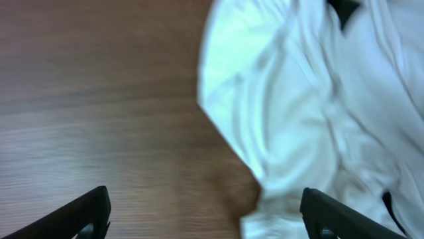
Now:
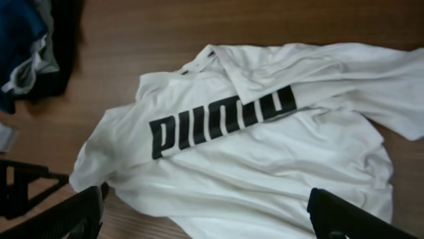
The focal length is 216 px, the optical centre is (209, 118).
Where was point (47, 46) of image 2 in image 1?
out of view
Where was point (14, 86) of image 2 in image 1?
out of view
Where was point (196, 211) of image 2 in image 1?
out of view
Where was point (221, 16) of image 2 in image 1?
out of view
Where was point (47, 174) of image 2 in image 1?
moved
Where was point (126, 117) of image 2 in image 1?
out of view
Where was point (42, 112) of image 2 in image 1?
out of view
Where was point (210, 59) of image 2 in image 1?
out of view
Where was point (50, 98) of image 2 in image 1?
out of view
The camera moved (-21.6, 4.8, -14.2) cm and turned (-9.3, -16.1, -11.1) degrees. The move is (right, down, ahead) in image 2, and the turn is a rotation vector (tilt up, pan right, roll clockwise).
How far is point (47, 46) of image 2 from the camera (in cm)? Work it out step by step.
In image 1: out of view, so can't triangulate
Depth by eye ≈ 43.5 cm
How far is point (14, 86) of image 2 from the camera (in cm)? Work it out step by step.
In image 1: out of view, so can't triangulate
Depth by eye ≈ 41.8 cm
